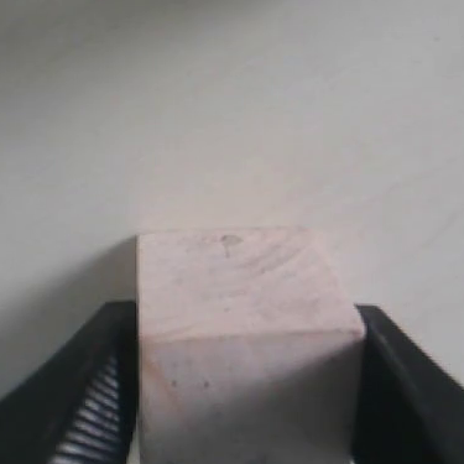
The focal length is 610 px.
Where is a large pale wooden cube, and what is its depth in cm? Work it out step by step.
Location: (253, 332)
Opposite edges: (141, 371), (359, 368)
Apparent span = sqrt((359 - 141)^2 + (371 - 368)^2) = 218 px
Real span: about 3.5 cm
Distance = focal length * real span / apparent span = 610 * 3.5 / 218 = 9.8 cm
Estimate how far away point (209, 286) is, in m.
0.112
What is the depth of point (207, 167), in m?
0.128
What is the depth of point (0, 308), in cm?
13.2
